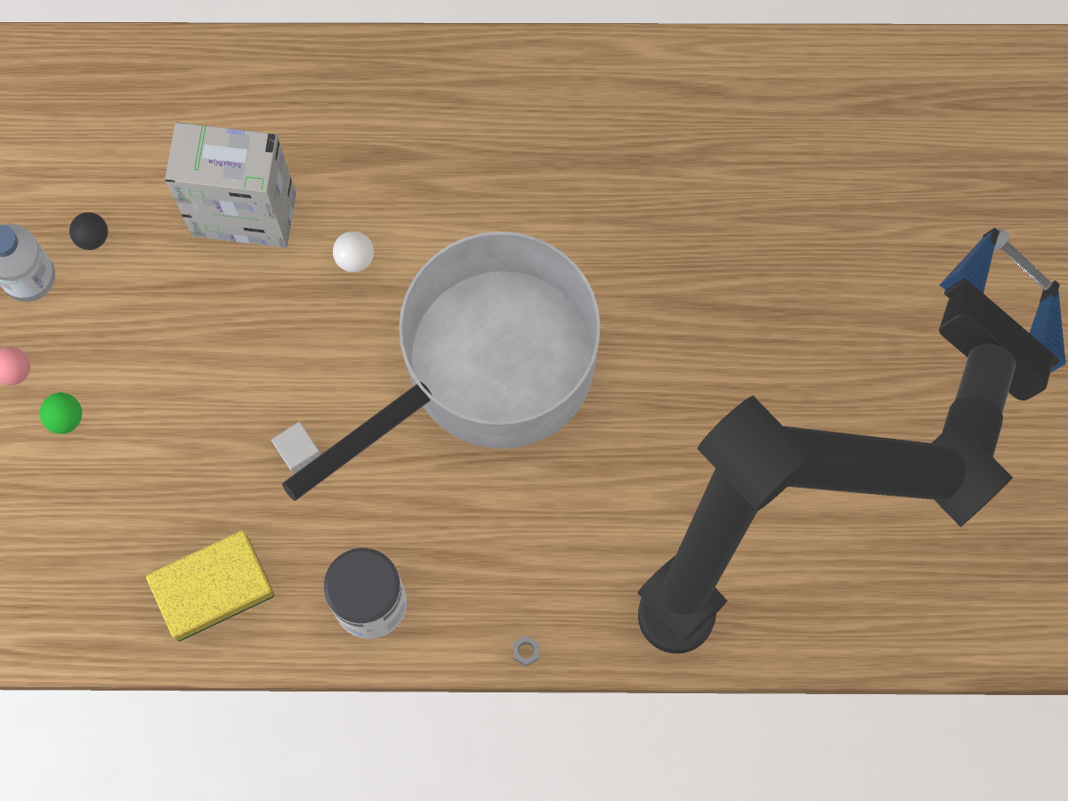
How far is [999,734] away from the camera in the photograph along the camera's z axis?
9.302 feet

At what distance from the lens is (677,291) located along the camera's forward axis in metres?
2.331

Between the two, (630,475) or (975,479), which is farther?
(630,475)

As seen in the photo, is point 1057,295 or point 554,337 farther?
point 554,337

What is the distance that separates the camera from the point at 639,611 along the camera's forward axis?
2.214 m

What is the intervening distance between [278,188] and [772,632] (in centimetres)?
67.1

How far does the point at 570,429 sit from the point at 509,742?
684 millimetres

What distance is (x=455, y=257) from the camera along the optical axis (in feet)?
7.408

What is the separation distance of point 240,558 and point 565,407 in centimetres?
36.0

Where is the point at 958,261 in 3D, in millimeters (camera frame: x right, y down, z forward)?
(447, -147, 2336)

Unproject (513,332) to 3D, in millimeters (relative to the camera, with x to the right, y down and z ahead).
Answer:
(-21, -71, 2317)

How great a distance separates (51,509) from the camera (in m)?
2.278

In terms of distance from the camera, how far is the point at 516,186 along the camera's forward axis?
236.2cm

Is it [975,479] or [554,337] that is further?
[554,337]

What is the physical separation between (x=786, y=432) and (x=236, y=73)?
0.986 metres

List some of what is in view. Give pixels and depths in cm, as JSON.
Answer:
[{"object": "sponge", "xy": [209, 586], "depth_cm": 222.4}, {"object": "block", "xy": [295, 448], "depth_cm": 226.0}]

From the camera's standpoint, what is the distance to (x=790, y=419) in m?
2.295

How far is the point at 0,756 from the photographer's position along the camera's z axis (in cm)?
284.0
